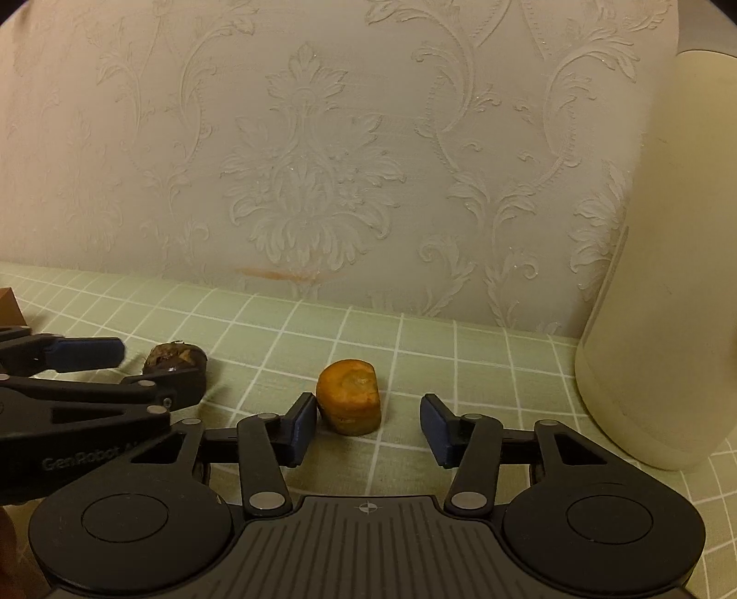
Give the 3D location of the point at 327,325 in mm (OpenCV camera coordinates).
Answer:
(-29, 6, 234)

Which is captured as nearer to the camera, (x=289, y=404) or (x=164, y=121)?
(x=289, y=404)

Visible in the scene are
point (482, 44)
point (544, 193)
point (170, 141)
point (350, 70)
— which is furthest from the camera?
point (170, 141)

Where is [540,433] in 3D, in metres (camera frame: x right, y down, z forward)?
(0.046, 0.032, 0.082)

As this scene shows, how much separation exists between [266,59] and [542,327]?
292 millimetres

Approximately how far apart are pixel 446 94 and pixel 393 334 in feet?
0.532

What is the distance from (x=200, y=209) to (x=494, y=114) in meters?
0.236

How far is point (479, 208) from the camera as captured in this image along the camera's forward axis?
218 millimetres

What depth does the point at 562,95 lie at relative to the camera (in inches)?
6.35

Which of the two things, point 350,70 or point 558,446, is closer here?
point 558,446

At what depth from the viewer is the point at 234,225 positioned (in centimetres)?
25.9

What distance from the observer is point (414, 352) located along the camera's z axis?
0.215m

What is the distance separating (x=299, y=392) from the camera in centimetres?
18.4

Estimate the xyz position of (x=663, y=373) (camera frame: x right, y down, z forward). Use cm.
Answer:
(14.0, 2.7, 11.8)

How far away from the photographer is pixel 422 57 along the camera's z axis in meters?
0.169

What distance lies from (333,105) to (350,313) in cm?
14.6

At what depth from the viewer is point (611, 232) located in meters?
0.202

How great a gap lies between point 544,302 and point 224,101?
0.289 metres

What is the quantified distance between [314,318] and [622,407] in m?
0.205

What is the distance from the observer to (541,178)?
0.644 ft

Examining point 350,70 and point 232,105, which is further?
point 232,105

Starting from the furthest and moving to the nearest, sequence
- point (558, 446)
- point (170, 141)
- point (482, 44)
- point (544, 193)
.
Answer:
point (170, 141), point (544, 193), point (482, 44), point (558, 446)

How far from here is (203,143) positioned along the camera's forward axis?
223mm
